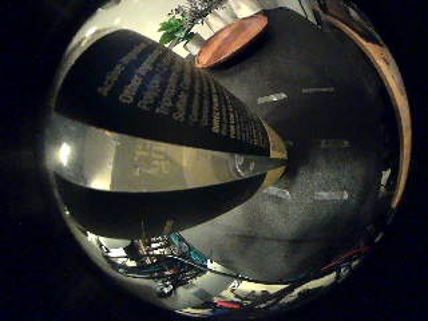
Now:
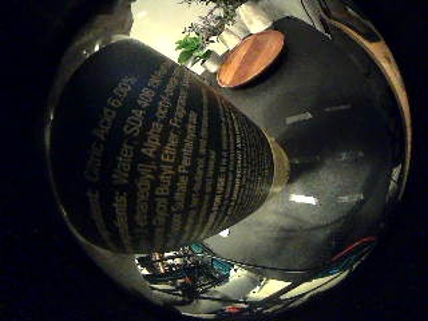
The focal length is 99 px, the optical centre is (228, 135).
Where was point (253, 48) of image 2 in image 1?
[235, 30]
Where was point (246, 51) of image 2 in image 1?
[228, 33]
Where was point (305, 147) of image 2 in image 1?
[278, 130]
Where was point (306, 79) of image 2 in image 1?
[287, 60]
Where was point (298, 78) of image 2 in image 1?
[278, 58]
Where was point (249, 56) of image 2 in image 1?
[229, 37]
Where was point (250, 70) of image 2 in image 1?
[228, 49]
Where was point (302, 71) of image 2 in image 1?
[283, 52]
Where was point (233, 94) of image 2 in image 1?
[210, 75]
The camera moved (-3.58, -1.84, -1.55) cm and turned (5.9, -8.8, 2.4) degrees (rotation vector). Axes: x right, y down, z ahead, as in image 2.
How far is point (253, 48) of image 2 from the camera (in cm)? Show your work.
Same point in image 1: (235, 30)
Lens distortion: too large to triangulate
Depth ≈ 25.2 cm
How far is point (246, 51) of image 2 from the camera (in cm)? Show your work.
Same point in image 1: (228, 33)
Lens distortion: too large to triangulate
Depth ≈ 27.2 cm
